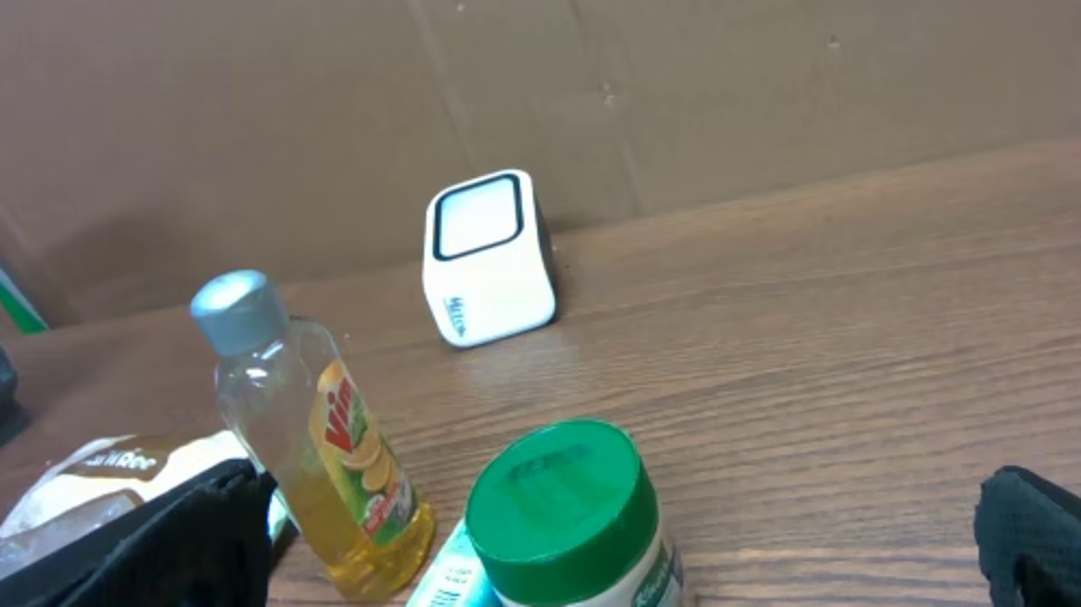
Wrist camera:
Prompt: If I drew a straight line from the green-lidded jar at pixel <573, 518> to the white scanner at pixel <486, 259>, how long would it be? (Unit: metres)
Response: Somewhere around 0.300 m.

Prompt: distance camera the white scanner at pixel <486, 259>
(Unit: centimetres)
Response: Looks like 51.0 cm.

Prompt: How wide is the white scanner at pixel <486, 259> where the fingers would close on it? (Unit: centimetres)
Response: Probably around 9.4 cm.

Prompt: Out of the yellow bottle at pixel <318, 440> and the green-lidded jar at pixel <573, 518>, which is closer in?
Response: Closer: the green-lidded jar

